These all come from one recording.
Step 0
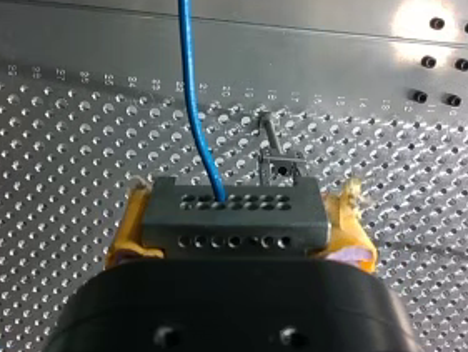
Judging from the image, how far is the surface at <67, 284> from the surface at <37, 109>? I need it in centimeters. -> My estimate is 17.9 centimetres.
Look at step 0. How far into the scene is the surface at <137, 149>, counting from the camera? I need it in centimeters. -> I'd estimate 44.7 centimetres.
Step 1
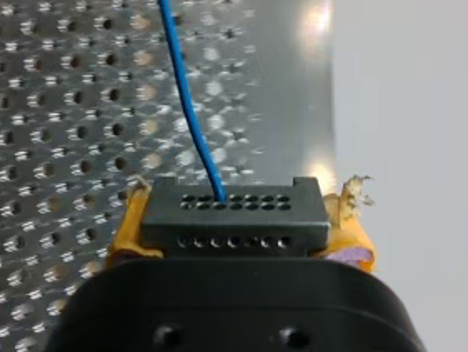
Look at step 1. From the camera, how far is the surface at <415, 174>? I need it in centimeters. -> About 32.0 centimetres.
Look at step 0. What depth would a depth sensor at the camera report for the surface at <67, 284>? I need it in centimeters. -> Looks like 49.9 centimetres.
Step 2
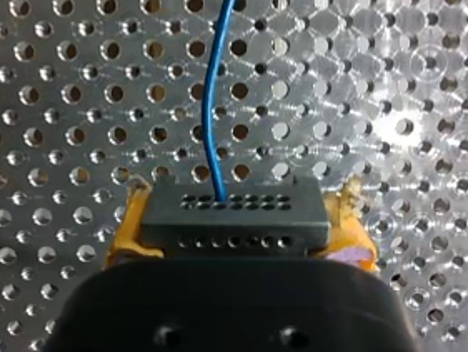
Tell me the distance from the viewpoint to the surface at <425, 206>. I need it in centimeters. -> 25.2 centimetres from the camera.
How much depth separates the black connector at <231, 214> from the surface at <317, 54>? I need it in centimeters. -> Approximately 12.1 centimetres.
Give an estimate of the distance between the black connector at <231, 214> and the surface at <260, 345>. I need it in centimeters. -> It comes to 4.7 centimetres.
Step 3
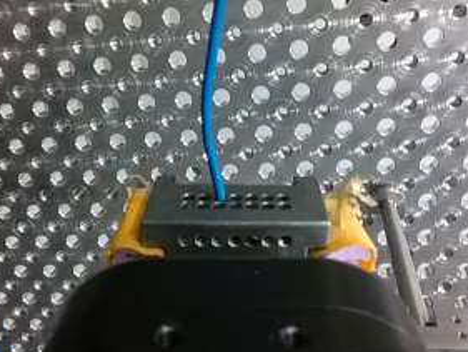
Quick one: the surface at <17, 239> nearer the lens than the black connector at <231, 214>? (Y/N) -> N
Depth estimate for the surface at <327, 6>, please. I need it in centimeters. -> Depth: 22.9 centimetres.
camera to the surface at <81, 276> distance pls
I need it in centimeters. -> I'd estimate 30.8 centimetres.
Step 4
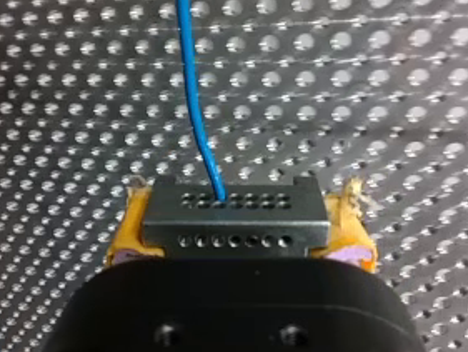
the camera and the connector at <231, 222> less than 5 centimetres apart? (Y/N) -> N
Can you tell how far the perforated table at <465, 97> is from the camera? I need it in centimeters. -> The depth is 26.2 centimetres.
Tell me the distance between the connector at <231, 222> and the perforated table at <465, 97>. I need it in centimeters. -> roughly 19.6 centimetres
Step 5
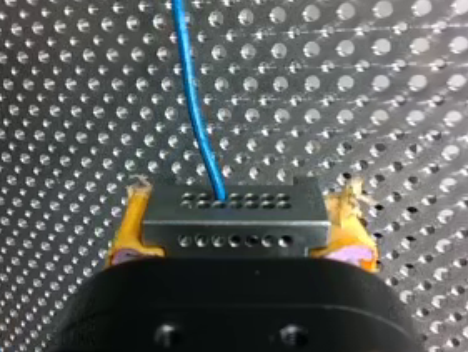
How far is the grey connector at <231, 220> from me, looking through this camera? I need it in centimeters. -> 11.7 centimetres from the camera.
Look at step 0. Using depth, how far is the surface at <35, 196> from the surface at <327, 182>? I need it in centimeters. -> approx 27.0 centimetres
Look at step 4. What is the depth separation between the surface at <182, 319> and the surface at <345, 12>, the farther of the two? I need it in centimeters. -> About 18.8 centimetres.
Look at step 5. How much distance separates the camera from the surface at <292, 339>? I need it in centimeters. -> Close to 7.5 centimetres.
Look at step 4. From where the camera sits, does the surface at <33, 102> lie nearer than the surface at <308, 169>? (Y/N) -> N
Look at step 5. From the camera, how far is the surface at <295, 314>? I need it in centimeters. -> Around 7.7 centimetres.
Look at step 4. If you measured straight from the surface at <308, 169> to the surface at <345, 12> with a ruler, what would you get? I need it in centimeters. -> 9.3 centimetres
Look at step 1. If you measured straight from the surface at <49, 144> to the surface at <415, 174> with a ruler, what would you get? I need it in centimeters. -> Looks like 22.5 centimetres.
